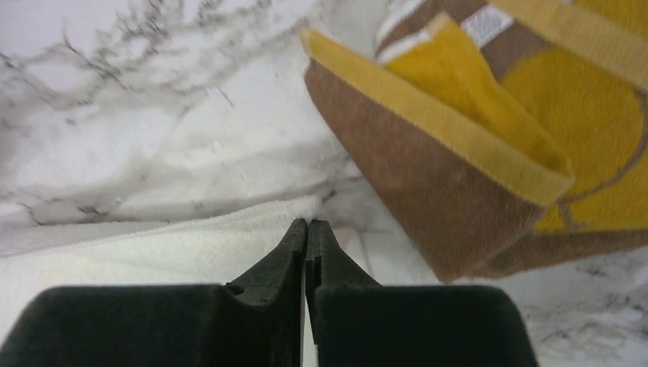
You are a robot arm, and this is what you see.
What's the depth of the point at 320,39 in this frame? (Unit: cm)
16.0 cm
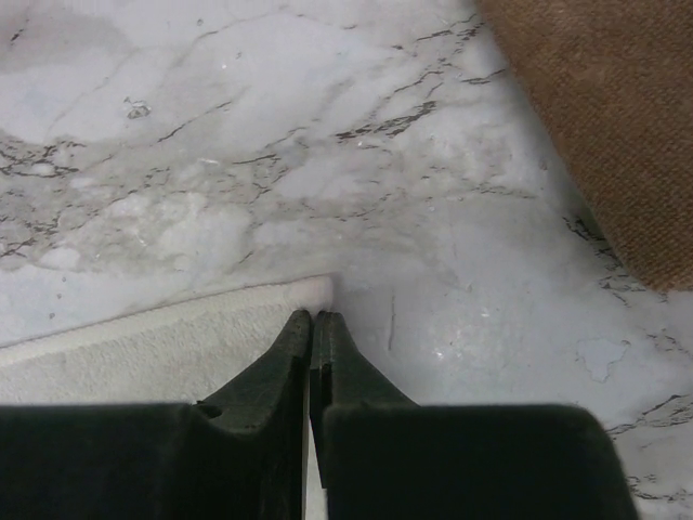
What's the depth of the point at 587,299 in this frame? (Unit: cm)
14.9 cm
